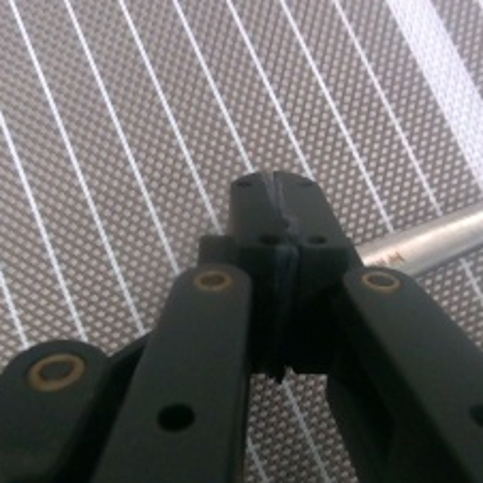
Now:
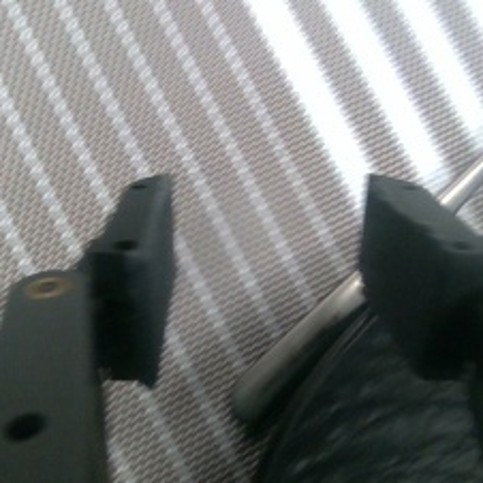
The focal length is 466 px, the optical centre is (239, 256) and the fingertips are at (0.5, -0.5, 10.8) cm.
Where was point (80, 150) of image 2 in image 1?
[181, 150]
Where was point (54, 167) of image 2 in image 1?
[152, 171]
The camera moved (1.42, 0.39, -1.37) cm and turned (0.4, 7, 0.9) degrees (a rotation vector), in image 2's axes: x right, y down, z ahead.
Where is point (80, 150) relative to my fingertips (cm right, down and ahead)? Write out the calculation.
Same point in image 1: (181, 150)
Lens distortion: small
Corrected for the turn = (181, 150) rotated by (-0.4, -7, -0.9) degrees = (120, 152)
Shift in x = 120 - 80 = 40 px
Pixels from centre = 120 - 239 = -119 px
Depth = (focal length * move right - pixels from centre * move ahead) / shift = (466 * 1.42 - (-119) * (-1.37)) / 40 = (661.72 - 163.03) / 40 = 498.69 / 40 = 12.5 cm
Right of the camera = (x - centre x) * depth / focal length = (80 - 239) * 12.5 / 466 = -4.3 cm
Down from the camera = (y - centre y) * depth / focal length = (150 - 256) * 12.5 / 466 = -2.8 cm
From the fingertips = (right, down, depth) - fingertips = (-4.3, -2.8, 12.5) - (0.5, -0.5, 10.8) = (-4.8, -2.3, 1.7) cm
Between the fingers? no
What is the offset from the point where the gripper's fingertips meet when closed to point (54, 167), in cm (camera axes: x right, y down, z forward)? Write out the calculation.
Same point in image 1: (152, 171)
Lens distortion: small
Corrected for the turn = (152, 171) rotated by (-0.4, -7, -0.9) degrees = (90, 174)
Shift in x = 90 - 54 = 36 px
Pixels from centre = 90 - 239 = -149 px
Depth = (focal length * move right - pixels from centre * move ahead) / shift = (466 * 1.42 - (-149) * (-1.37)) / 36 = (661.72 - 204.13) / 36 = 457.59 / 36 = 12.7 cm
Right of the camera = (x - centre x) * depth / focal length = (54 - 239) * 12.7 / 466 = -5.0 cm
Down from the camera = (y - centre y) * depth / focal length = (167 - 256) * 12.7 / 466 = -2.4 cm
From the fingertips = (right, down, depth) - fingertips = (-5.0, -2.4, 12.7) - (0.5, -0.5, 10.8) = (-5.5, -1.9, 1.9) cm
Between the fingers? no
